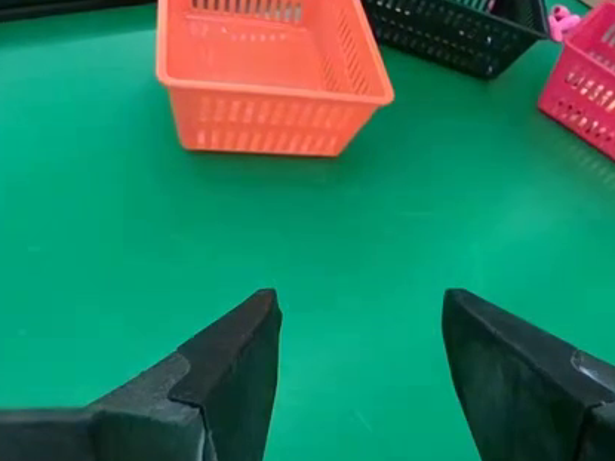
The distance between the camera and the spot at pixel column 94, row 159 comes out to twenty-five centimetres.
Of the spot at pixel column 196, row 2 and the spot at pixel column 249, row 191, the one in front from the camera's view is the spot at pixel column 249, row 191.
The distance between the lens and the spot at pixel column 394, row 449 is twenty-one centimetres.
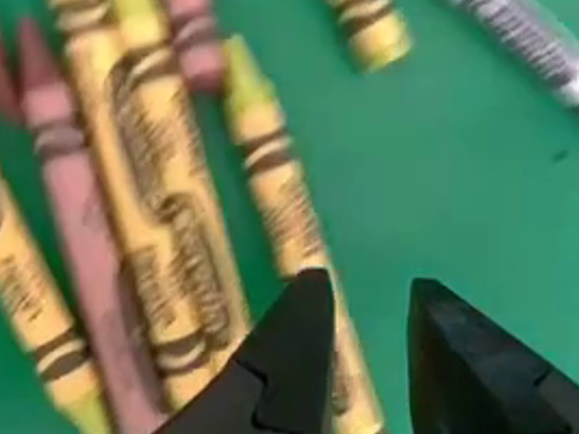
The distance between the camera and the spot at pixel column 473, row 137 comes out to fifteen centimetres.
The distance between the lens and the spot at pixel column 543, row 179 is fifteen centimetres.
